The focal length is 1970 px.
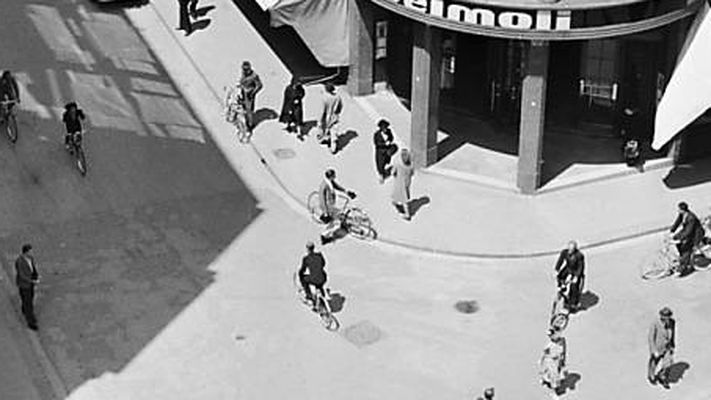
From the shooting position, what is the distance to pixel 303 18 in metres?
53.6

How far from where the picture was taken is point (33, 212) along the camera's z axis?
48.9 metres

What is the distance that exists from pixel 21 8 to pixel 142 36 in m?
4.25

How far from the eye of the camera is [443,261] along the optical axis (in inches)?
1852

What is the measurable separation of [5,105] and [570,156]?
48.8 feet

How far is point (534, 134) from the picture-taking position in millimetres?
48597

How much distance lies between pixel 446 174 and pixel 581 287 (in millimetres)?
6759

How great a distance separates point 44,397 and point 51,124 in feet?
41.7

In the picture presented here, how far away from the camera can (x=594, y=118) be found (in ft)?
170

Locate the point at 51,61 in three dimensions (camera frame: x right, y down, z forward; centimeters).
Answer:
(-875, -397, 5634)

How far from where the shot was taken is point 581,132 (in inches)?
2049

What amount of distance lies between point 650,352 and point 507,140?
10.3 metres

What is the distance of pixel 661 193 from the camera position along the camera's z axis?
49.6 meters

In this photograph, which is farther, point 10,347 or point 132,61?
point 132,61

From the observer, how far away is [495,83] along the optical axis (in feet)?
171

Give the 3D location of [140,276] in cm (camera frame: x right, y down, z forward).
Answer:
(-506, 181, 4620)

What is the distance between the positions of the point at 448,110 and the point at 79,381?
1495 centimetres

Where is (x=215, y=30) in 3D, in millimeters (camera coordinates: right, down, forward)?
(-4142, -5027, 58290)

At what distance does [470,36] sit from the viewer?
171 ft
